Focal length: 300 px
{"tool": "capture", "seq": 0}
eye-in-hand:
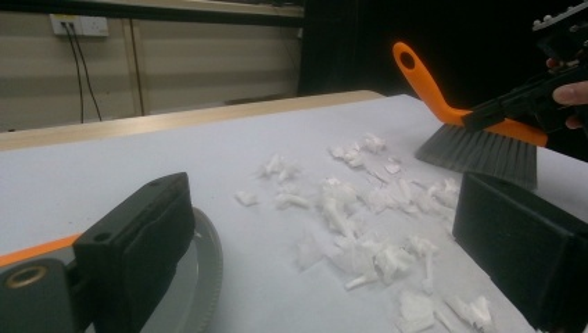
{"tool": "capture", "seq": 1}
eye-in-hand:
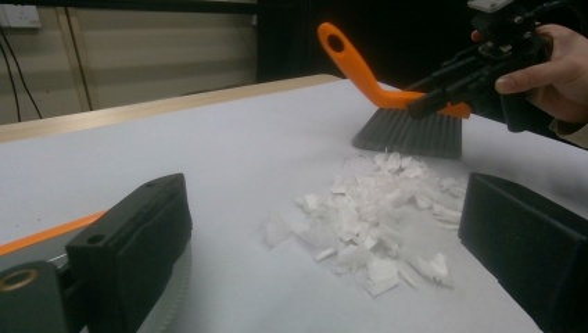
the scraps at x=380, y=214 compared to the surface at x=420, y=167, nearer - the scraps at x=380, y=214
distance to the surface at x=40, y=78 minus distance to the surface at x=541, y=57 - 84.1 centimetres
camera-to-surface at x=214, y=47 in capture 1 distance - 160.5 centimetres
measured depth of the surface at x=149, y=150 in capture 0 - 34.1 centimetres
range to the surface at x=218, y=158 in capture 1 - 32.5 centimetres
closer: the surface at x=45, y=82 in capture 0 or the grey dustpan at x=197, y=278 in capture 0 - the grey dustpan at x=197, y=278 in capture 0
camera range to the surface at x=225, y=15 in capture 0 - 110.3 centimetres
